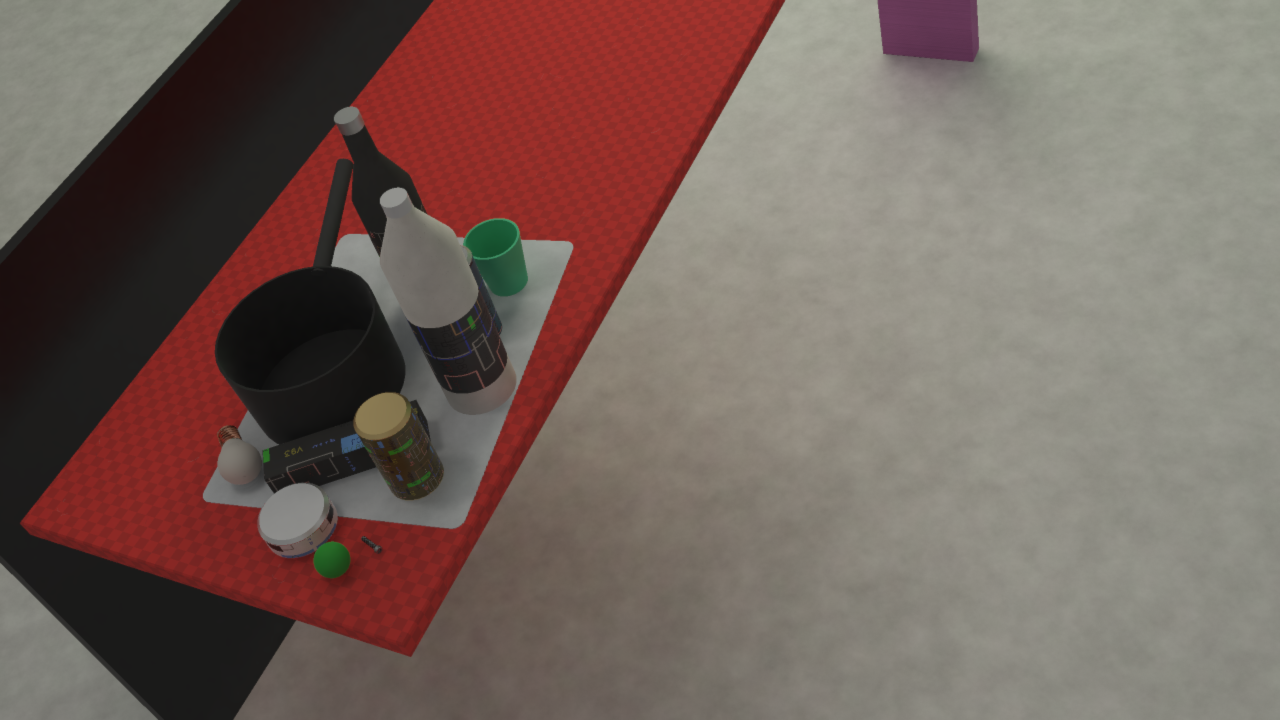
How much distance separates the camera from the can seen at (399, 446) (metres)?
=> approximately 1.54 m
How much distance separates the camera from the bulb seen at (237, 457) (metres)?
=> approximately 1.65 m
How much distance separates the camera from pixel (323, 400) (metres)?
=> approximately 1.63 m
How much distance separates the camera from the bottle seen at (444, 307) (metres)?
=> approximately 1.54 m
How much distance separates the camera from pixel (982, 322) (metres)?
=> approximately 2.54 m
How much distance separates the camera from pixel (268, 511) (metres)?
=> approximately 1.60 m
